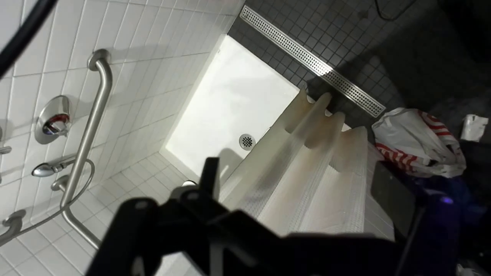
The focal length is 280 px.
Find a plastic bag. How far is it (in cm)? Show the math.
Location: (418, 141)
Endpoints: (380, 118), (461, 173)
Apparent span = √((461 − 380)² + (173 − 118)²) = 98 px
Actual span ≈ 45.6 cm
Distance = focal length × actual span / apparent span = 280 × 45.6 / 98 = 130.3 cm
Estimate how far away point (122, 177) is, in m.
1.747
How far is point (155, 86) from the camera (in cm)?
139.3
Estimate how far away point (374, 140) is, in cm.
155.9
